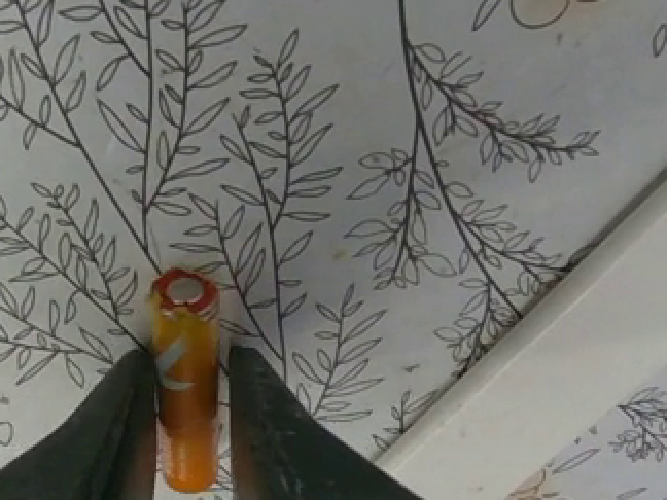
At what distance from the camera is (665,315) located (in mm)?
154

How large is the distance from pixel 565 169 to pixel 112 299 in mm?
71

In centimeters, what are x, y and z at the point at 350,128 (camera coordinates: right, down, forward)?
(0.2, -1.7, 12.6)

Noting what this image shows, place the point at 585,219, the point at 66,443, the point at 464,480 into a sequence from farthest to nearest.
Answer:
the point at 464,480 > the point at 585,219 > the point at 66,443

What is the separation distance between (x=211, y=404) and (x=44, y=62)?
6.5cm

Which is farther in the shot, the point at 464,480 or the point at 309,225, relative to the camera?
the point at 464,480

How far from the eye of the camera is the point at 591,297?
15.1 cm

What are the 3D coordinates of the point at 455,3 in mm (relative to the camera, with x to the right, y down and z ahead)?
(15, -32, 118)

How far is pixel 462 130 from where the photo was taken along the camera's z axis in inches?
5.11

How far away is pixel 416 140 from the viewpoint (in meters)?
0.130

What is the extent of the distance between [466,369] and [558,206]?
0.116 feet

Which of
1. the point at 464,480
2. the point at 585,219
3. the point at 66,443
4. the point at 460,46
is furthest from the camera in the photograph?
the point at 464,480

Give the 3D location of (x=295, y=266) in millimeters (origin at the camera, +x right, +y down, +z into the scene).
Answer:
(-6, 3, 140)

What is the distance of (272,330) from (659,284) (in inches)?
2.42

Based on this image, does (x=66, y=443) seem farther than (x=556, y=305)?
No

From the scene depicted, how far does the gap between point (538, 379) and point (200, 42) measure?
0.085m

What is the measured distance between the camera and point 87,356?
0.470ft

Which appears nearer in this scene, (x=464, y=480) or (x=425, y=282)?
(x=425, y=282)

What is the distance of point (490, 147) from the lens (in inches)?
5.23

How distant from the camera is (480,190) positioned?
13.7 centimetres

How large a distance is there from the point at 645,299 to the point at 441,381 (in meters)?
0.036

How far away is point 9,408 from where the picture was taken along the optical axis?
14.7cm

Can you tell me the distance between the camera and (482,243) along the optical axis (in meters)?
0.144
